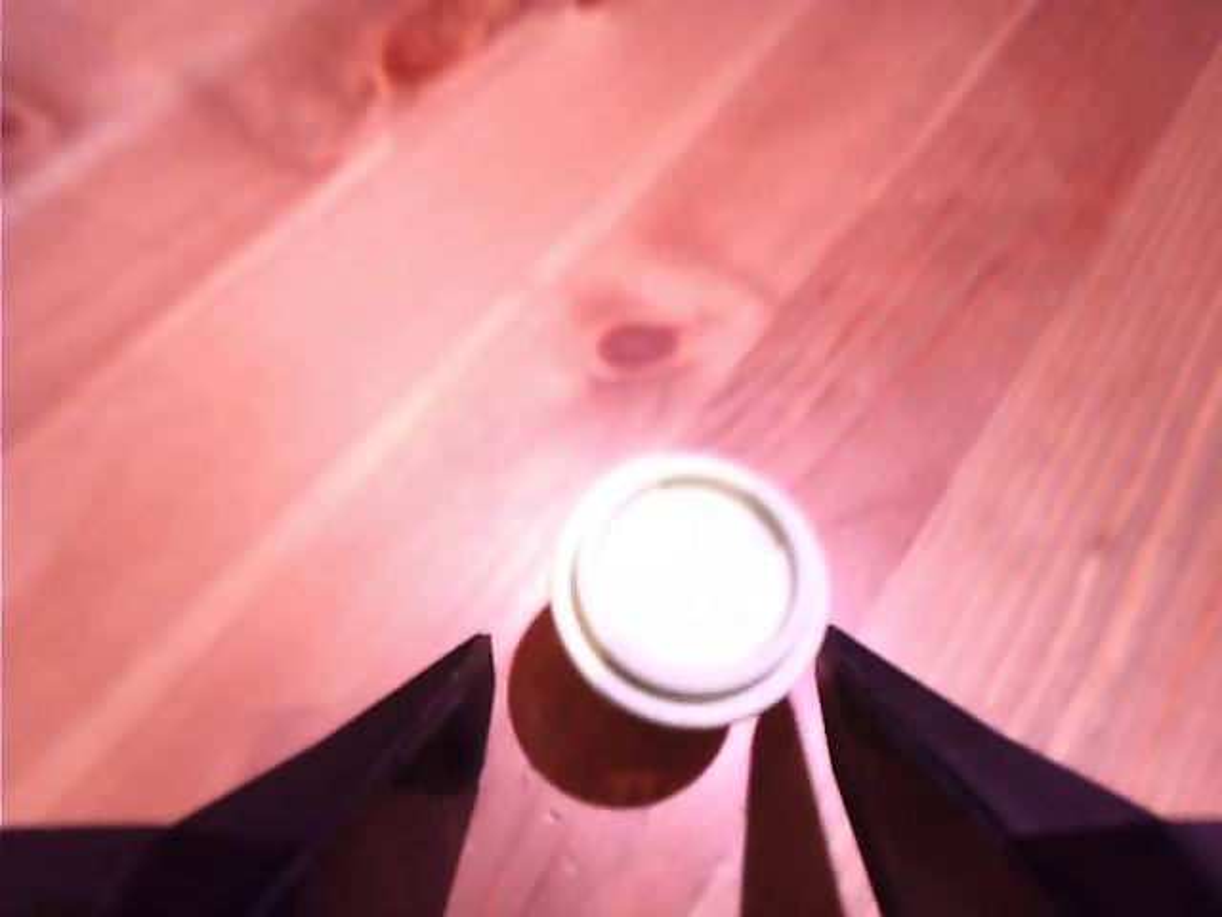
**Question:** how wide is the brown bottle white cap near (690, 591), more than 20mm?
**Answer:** yes

